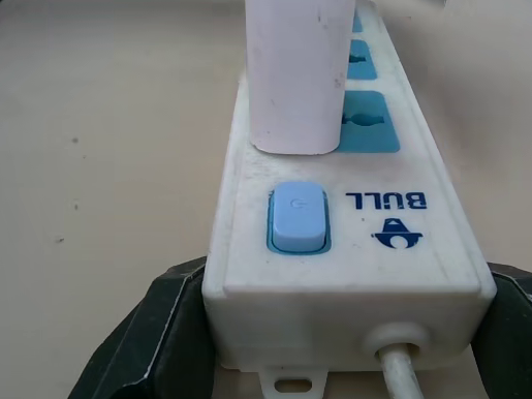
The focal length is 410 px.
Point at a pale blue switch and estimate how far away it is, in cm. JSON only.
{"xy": [299, 206], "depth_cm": 8.2}
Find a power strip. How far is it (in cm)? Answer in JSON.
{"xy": [345, 254], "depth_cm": 7.8}
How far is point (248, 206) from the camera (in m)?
0.087
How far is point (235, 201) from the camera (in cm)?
8.8
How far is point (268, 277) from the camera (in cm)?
7.4
